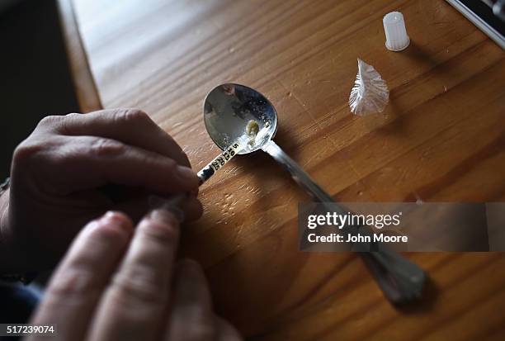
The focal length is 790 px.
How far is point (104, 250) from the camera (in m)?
0.34
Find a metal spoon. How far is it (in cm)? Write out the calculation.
Pixel: (260, 110)
Endpoints: (210, 92), (418, 296)
Apparent size = √((418 − 210)² + (296 − 92)²) = 291 px
Actual size ≈ 16.1 cm
Depth = focal length × actual size ÷ apparent size = 790 × 16.1 ÷ 291 = 43.7 cm
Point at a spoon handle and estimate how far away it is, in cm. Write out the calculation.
Pixel: (379, 261)
Endpoints: (268, 142), (418, 297)
Apparent size = √((418 − 268)² + (297 − 142)²) = 216 px
Actual size ≈ 10.1 cm
Depth = focal length × actual size ÷ apparent size = 790 × 10.1 ÷ 216 = 36.9 cm
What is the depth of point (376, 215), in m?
0.39
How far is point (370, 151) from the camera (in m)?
0.41
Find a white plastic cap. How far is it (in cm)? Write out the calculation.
Pixel: (395, 31)
Endpoints: (392, 11), (399, 50)
Apparent size = √((399 − 392)² + (50 − 11)²) = 40 px
Actual size ≈ 2.2 cm
Depth = focal length × actual size ÷ apparent size = 790 × 2.2 ÷ 40 = 43.5 cm
